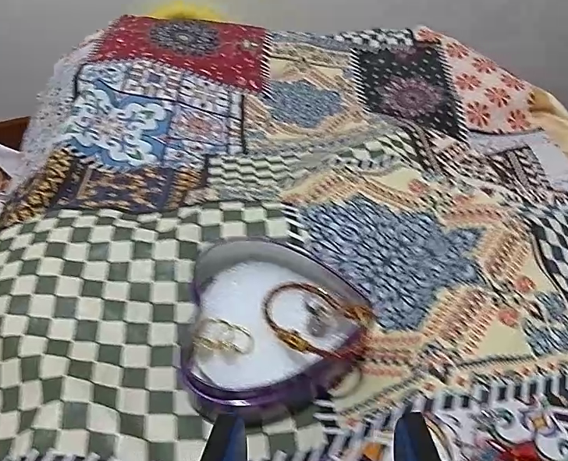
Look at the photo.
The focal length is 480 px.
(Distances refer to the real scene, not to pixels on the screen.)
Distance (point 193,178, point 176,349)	8in
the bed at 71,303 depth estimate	10in
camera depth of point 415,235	13in
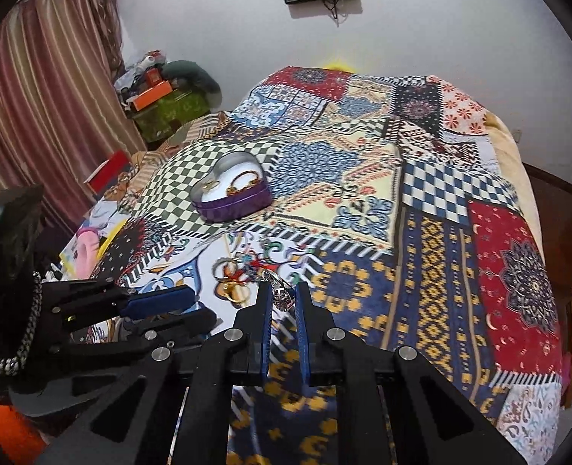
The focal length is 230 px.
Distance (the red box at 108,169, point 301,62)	50in
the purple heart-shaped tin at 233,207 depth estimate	10in
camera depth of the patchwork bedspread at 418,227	8in
